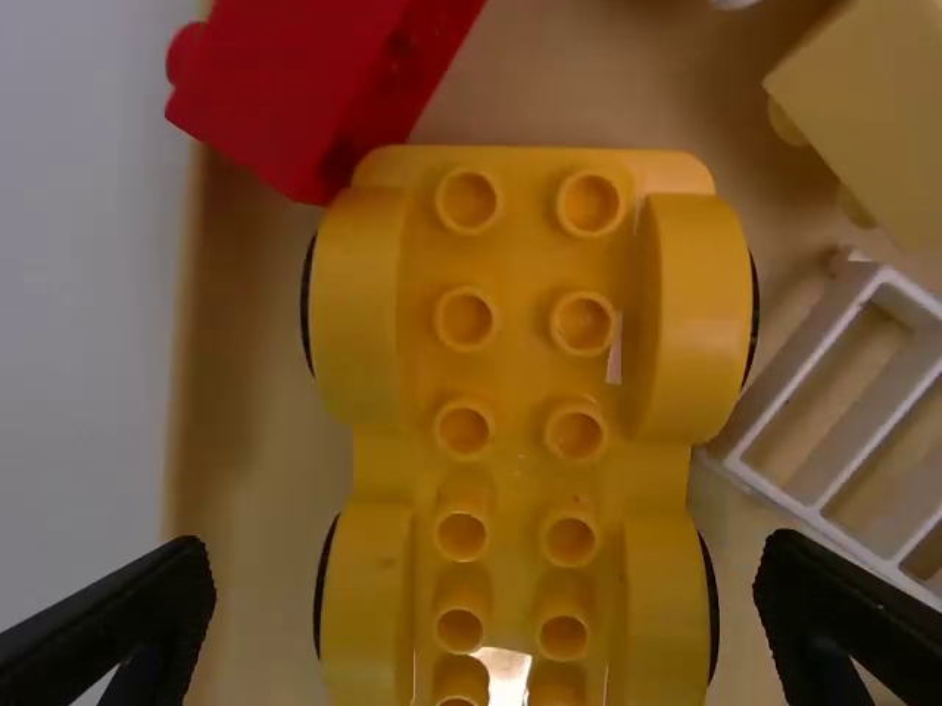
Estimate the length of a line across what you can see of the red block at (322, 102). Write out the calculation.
True size ≈ 4.0 cm
Edge pixels: (167, 102), (427, 102)
Apparent size = 427 - 167 = 260 px
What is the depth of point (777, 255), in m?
0.099
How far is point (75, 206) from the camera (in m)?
0.107
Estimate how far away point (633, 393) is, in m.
0.080
